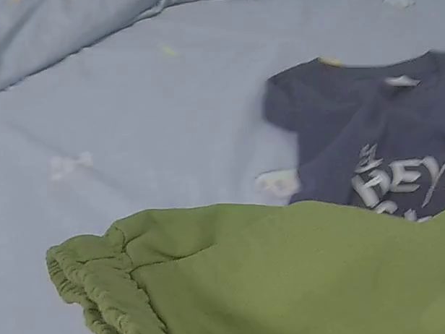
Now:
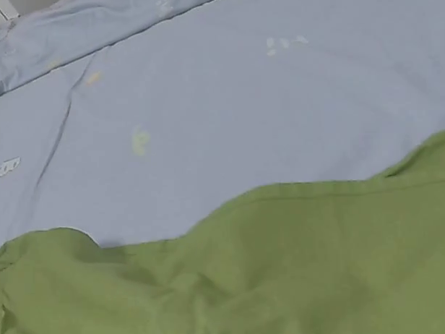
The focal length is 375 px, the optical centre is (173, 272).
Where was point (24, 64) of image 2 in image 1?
out of view
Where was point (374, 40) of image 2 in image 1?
[153, 165]
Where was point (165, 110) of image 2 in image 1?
out of view
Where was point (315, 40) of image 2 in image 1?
[98, 161]
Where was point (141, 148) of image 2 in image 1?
out of view
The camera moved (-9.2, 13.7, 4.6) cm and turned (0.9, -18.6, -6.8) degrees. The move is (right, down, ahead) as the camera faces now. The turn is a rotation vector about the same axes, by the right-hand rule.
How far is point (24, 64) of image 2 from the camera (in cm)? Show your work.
Match in image 1: out of view, so can't triangulate
Estimated depth ≈ 68.0 cm
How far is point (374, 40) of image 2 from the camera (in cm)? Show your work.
Match in image 1: (153, 165)
Lens distortion: too large to triangulate
Estimated depth ≈ 31.5 cm
